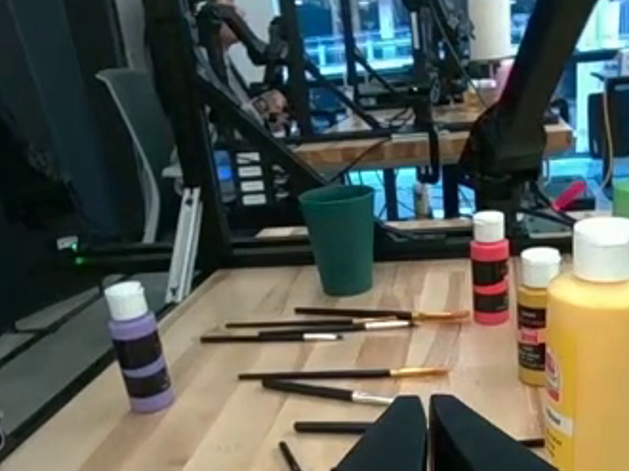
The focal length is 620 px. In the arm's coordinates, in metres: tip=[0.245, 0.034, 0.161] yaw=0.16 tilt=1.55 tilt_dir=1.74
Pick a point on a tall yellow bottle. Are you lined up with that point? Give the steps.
Tall yellow bottle: at (603, 306)
Going straight down, the gripper lands: below the image
Gap right in the image ≈ 0.077 m
Gap up in the image ≈ 0.148 m
Image right, in the arm's axes = (cos(yaw), sin(yaw)) = (cos(0.16), sin(0.16)) = (0.987, 0.159)
Image up, in the arm's axes = (-sin(yaw), cos(yaw)) = (-0.159, 0.987)
Move = gap right × image right + gap up × image up = 0.077 × (0.987, 0.159) + 0.148 × (-0.159, 0.987) = (0.052, 0.158) m
Target = tip + move = (0.245, 0.034) + (0.052, 0.158) = (0.297, 0.192) m
Length of the move = √(0.052² + 0.158²) = 0.166 m
Lined up (within 0.02 m)? 0.166 ≥ 0.02, so no
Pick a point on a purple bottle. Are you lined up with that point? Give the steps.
Purple bottle: at (134, 323)
Going straight down, the gripper lands: below the image
Gap right in the image ≈ -0.205 m
Gap up in the image ≈ 0.329 m
Image right, in the arm's axes = (cos(yaw), sin(yaw)) = (cos(0.16), sin(0.16)) = (0.987, 0.159)
Image up, in the arm's axes = (-sin(yaw), cos(yaw)) = (-0.159, 0.987)
Move = gap right × image right + gap up × image up = -0.205 × (0.987, 0.159) + 0.329 × (-0.159, 0.987) = (-0.255, 0.292) m
Target = tip + move = (0.245, 0.034) + (-0.255, 0.292) = (-0.010, 0.326) m
Length of the move = √((-0.255)² + 0.292²) = 0.388 m
Lined up (within 0.02 m)? 0.388 ≥ 0.02, so no
